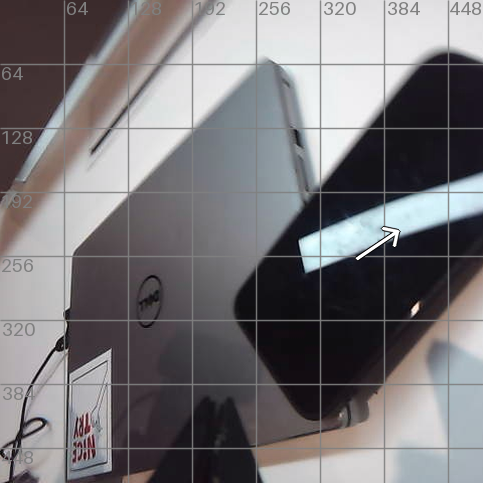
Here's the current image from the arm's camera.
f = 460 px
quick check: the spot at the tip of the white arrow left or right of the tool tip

Right

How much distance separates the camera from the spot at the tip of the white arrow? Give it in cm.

Approx. 19.5 cm

